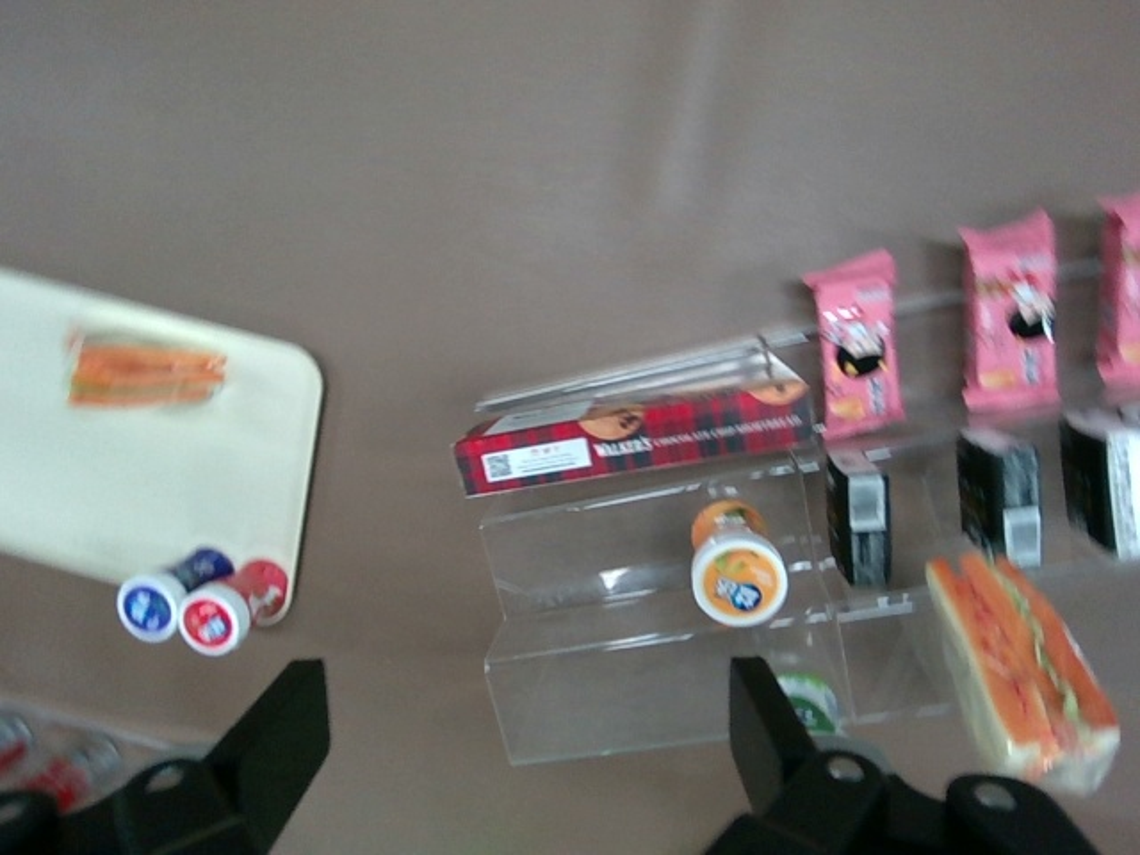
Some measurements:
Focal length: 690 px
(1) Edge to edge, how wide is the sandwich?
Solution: ~0.052 m.
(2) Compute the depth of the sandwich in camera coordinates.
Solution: ~0.557 m.
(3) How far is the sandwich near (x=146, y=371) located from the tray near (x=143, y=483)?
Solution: ~0.141 m.
